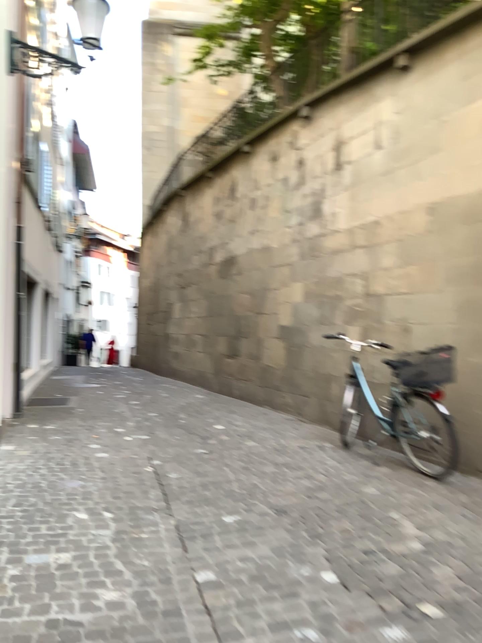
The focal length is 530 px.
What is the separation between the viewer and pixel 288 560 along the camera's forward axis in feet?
9.48

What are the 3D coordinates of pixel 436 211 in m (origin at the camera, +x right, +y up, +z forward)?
(1.78, 0.93, 4.81)

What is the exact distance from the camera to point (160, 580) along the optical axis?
2.66 metres

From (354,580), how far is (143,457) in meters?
2.71

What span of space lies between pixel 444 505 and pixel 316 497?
0.88 m

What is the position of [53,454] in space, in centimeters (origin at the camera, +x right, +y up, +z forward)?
(-167, -125, 477)

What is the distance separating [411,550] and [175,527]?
141 cm

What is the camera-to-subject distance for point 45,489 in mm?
3867

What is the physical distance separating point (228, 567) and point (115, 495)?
138 cm

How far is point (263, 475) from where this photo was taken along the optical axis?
4.44 metres

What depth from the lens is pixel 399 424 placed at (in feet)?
15.1

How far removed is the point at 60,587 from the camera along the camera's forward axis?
2.51 m

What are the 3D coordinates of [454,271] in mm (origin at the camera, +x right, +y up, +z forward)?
(1844, 371, 4586)

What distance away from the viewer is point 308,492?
157 inches

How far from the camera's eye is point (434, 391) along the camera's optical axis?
427cm

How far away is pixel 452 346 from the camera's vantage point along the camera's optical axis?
4574 mm
